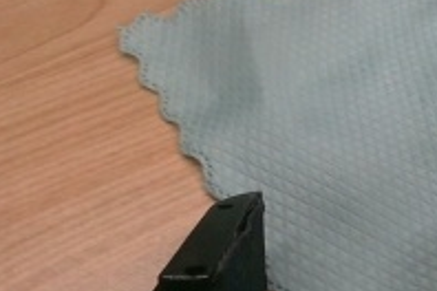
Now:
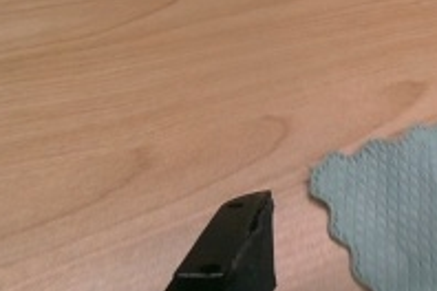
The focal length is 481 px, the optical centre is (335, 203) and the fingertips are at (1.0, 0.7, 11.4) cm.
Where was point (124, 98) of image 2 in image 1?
out of view
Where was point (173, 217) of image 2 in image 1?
out of view
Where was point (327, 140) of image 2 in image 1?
[144, 8]
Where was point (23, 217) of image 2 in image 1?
out of view
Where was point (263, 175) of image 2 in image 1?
[75, 42]
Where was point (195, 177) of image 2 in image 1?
[3, 50]
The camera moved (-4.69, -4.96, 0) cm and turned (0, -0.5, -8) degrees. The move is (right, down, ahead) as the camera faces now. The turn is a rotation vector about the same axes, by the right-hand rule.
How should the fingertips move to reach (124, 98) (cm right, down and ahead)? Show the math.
Same point in image 1: out of view, so can't triangulate
Estimated depth ~ 14.7 cm
Right of the camera = (x - centre x) * depth / focal length = (124 - 335) * 14.7 / 481 = -6.4 cm
Down from the camera = (y - centre y) * depth / focal length = (98 - 203) * 14.7 / 481 = -3.2 cm
From the fingertips = (right, down, depth) - fingertips = (-6.4, -3.2, 14.7) - (1.0, 0.7, 11.4) = (-7.4, -3.9, 3.3) cm
Would closing now pinch that exact spot? no
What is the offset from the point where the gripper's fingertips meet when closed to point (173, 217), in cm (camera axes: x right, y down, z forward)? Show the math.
Same point in image 1: out of view, so can't triangulate
Estimated depth ~ 13.1 cm
Right of the camera = (x - centre x) * depth / focal length = (173 - 335) * 13.1 / 481 = -4.4 cm
Down from the camera = (y - centre y) * depth / focal length = (217 - 203) * 13.1 / 481 = 0.4 cm
From the fingertips = (right, down, depth) - fingertips = (-4.4, 0.4, 13.1) - (1.0, 0.7, 11.4) = (-5.4, -0.3, 1.7) cm
Would closing now pinch that exact spot? no
